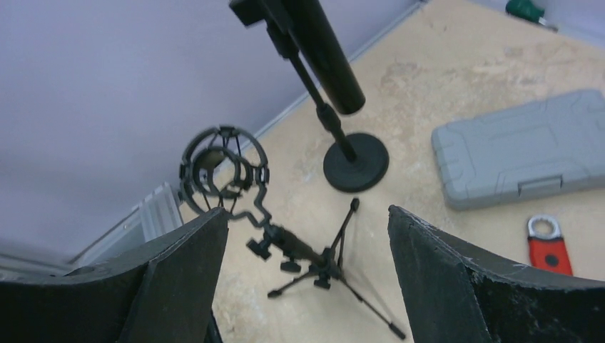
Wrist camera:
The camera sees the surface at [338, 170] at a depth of 50.4 cm.
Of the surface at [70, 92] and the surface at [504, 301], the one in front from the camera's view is the surface at [504, 301].
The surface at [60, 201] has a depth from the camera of 59.6 cm.
